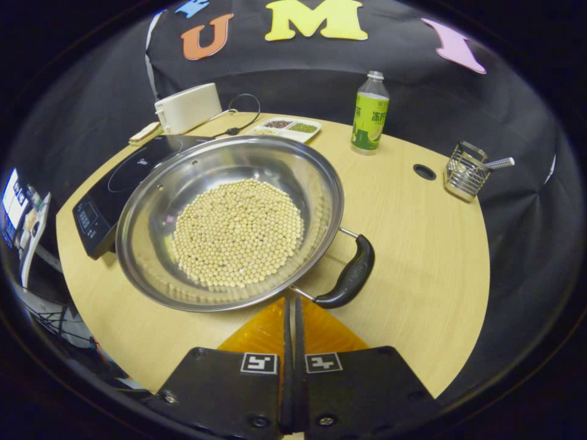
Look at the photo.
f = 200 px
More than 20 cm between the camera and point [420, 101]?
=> Yes
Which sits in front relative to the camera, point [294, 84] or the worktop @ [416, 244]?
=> The worktop @ [416, 244]
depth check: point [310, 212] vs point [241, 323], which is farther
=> Point [310, 212]
